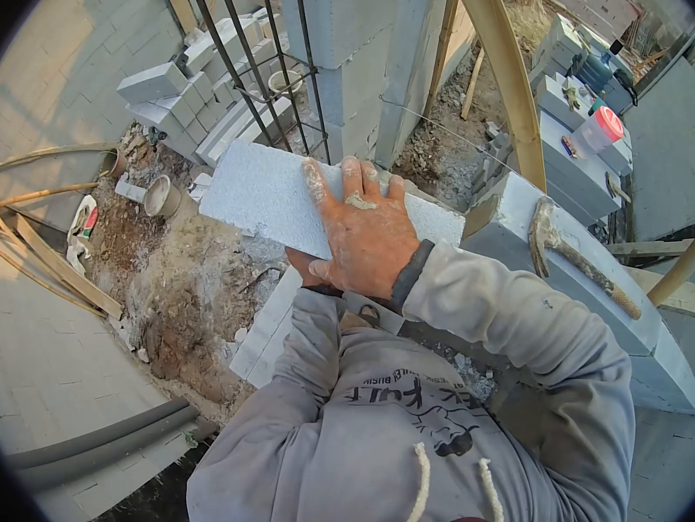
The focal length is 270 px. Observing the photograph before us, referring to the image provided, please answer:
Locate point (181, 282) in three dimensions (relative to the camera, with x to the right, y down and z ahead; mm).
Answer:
(-1123, 147, 1551)

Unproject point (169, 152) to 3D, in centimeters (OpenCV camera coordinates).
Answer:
(-150.1, -88.7, 173.9)

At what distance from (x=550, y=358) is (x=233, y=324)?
1.589 metres

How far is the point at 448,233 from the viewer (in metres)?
0.285

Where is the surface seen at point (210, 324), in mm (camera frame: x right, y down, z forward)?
(-876, 403, 1519)

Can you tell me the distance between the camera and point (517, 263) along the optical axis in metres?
0.363

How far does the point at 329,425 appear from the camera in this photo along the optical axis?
0.216 meters

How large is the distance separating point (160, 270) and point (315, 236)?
185.5cm

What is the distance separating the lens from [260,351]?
3.432ft

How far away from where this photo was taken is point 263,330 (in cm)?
107.4

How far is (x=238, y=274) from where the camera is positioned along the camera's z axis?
1.535 metres

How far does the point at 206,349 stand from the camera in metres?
1.491

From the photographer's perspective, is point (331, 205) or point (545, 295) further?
point (331, 205)

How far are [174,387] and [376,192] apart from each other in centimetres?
205.8

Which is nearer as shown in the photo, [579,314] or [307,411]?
[579,314]

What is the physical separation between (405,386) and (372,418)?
98 millimetres

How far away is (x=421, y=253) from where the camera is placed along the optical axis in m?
0.212

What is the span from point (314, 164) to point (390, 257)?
0.128 metres

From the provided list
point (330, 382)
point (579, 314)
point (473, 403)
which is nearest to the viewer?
point (579, 314)

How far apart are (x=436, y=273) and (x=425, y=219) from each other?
0.354 feet

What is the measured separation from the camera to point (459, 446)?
0.589ft

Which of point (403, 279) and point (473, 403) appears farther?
point (473, 403)

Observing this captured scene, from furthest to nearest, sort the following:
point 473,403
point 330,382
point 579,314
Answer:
point 330,382
point 473,403
point 579,314
